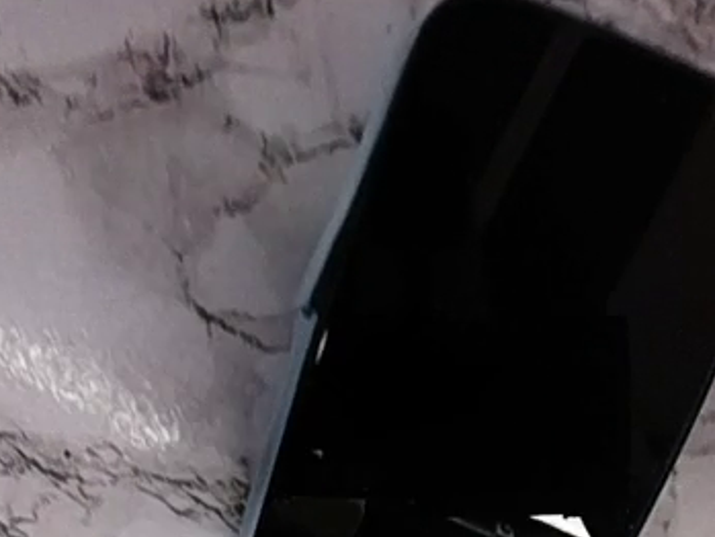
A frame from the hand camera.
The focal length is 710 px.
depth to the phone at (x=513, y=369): 118 mm.
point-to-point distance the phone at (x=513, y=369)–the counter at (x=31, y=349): 96 mm.
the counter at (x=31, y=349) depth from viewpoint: 136 mm.
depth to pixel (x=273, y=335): 136 mm.
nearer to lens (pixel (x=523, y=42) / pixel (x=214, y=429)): Pixel (x=523, y=42).
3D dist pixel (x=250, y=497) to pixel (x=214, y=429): 16 mm.
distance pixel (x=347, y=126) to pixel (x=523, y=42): 37 mm.
